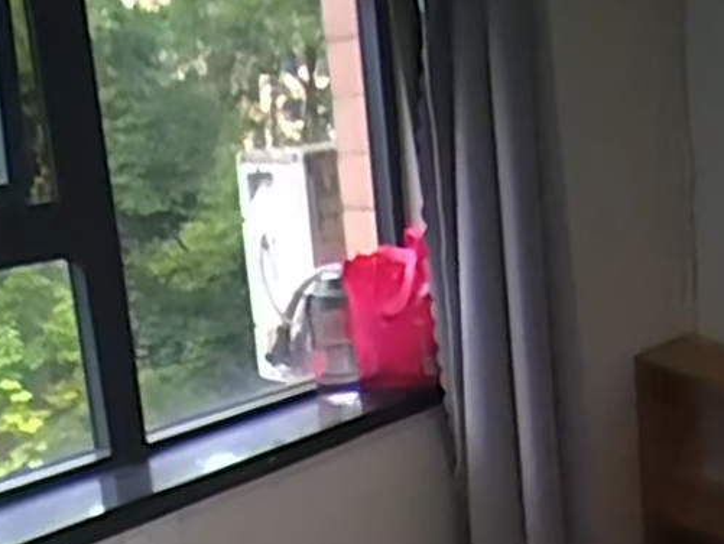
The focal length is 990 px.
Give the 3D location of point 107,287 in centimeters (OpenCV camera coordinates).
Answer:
(-36.2, 2.2, 142.5)

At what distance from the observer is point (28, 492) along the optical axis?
136.1 cm

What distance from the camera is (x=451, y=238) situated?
1.62 meters

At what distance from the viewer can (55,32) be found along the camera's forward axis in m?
1.37

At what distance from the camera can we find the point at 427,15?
1.65m

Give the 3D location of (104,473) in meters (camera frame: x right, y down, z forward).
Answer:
(-0.368, 0.289, 1.421)

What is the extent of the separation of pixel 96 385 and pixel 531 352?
0.73m

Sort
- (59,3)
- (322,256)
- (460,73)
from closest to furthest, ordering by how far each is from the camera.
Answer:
(59,3), (460,73), (322,256)

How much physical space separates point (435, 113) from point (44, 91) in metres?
0.61

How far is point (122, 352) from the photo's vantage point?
4.682ft

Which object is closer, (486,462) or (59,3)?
(59,3)

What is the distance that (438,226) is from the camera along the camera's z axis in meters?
1.64

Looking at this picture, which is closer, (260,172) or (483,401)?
(483,401)

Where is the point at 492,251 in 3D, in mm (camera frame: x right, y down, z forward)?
(216, -35, 1644)

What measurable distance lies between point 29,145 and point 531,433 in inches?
37.79

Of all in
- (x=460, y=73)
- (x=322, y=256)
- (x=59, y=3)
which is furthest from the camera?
(x=322, y=256)

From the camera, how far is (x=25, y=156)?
4.640 ft

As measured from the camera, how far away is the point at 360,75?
1.94m

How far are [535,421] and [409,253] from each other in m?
0.38

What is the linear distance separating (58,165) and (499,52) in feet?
2.37

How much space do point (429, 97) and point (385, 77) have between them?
0.699ft

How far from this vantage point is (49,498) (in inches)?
54.21
